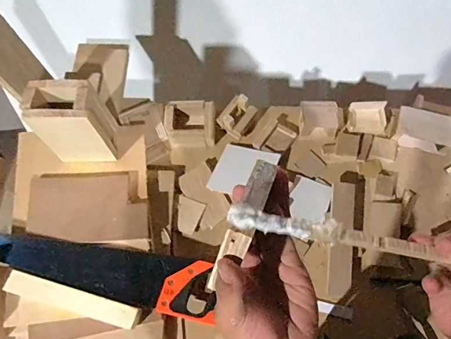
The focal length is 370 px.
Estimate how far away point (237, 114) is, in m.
0.80
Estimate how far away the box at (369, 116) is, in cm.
84.9
